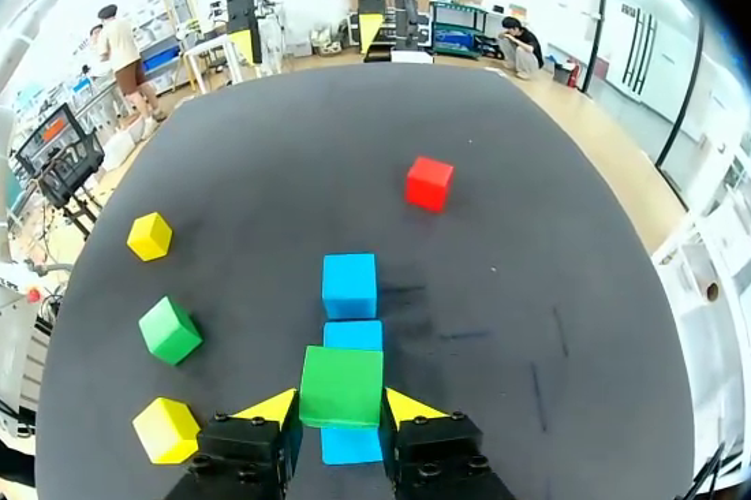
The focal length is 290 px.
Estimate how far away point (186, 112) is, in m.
0.41
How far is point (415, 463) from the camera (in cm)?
6.5
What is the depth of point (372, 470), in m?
0.14
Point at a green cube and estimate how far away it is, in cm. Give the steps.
Pixel: (343, 387)
Edge pixels: (299, 387), (383, 387)
Size in pixels = 383 − 299 = 84 px
Actual size ≈ 3.0 cm
Distance = focal length × actual size ÷ size in pixels = 290 × 3.0 ÷ 84 = 10.4 cm
